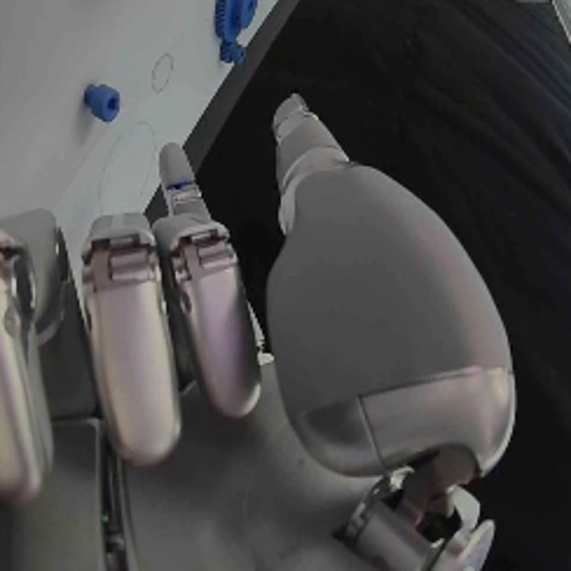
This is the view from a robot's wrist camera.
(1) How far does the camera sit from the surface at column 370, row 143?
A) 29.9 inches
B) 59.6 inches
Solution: A
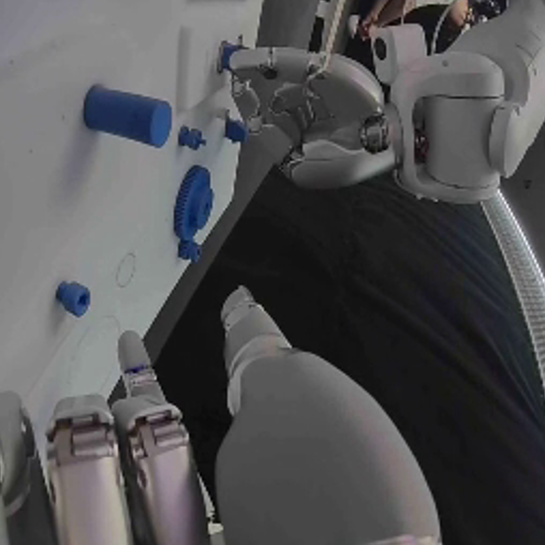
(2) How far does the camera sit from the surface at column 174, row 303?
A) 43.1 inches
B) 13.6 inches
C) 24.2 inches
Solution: B
